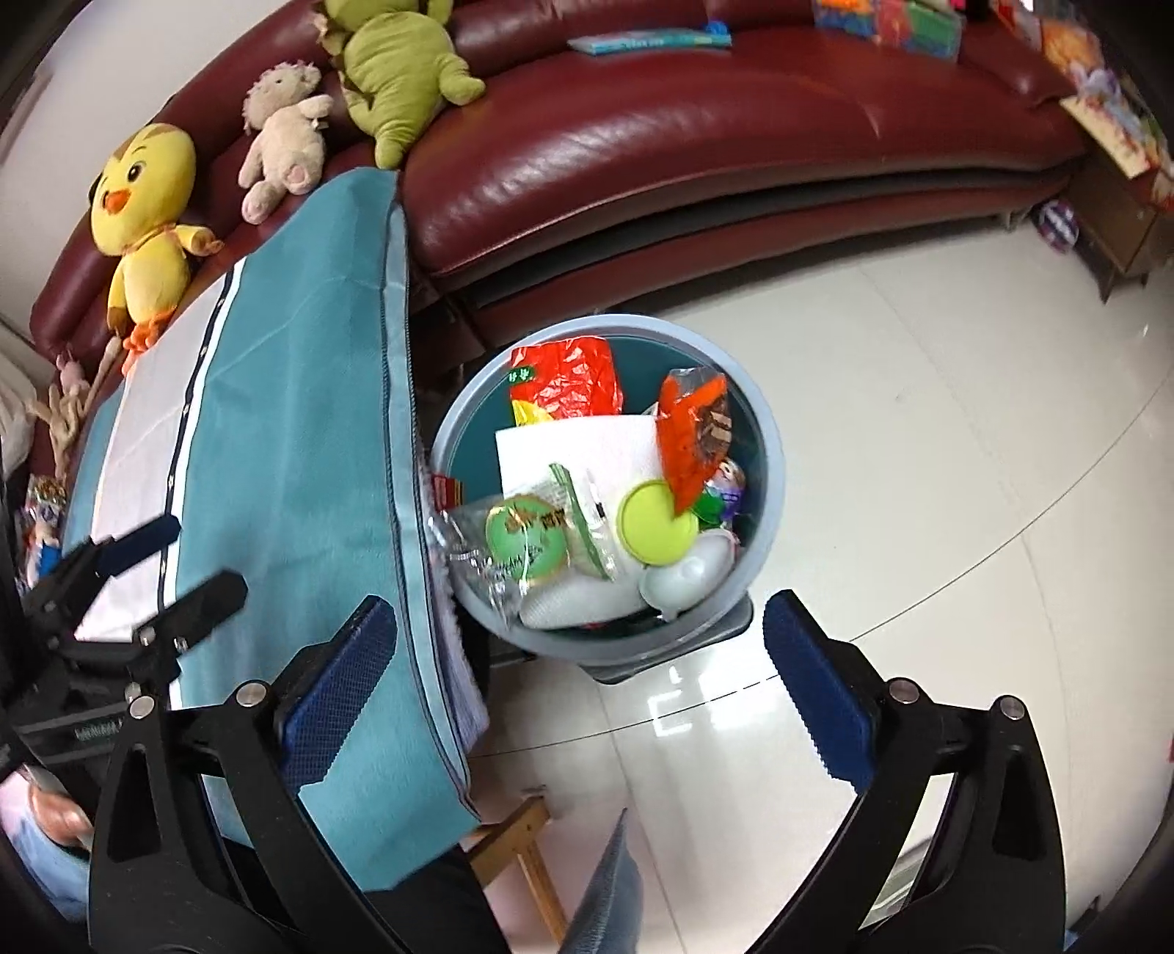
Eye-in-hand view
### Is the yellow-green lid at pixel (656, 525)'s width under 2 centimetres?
no

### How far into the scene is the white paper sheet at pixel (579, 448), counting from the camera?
287 millimetres

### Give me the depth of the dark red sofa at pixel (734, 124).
447 millimetres

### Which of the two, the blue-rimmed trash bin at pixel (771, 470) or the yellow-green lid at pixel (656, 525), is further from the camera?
the yellow-green lid

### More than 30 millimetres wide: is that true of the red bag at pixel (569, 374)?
yes

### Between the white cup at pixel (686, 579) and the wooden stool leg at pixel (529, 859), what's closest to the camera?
the white cup

